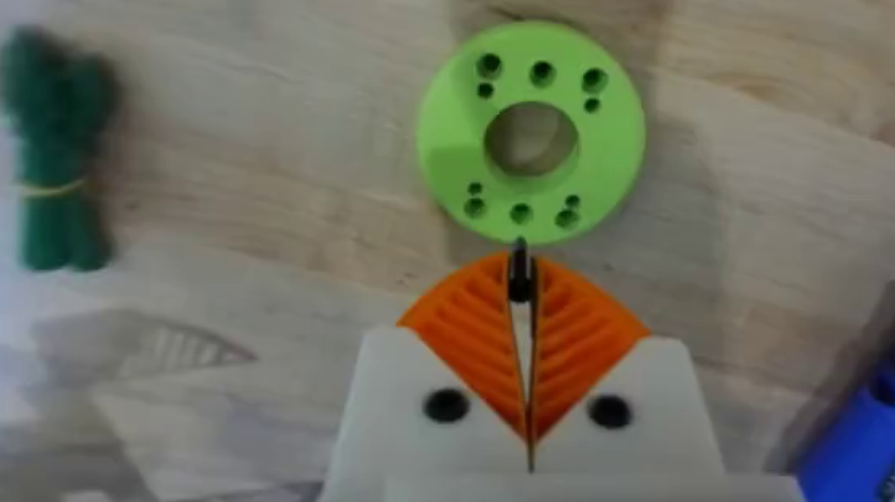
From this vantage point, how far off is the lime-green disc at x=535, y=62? Somewhere near 21.2 cm.
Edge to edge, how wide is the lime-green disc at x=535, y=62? Approximately 8.7 cm.
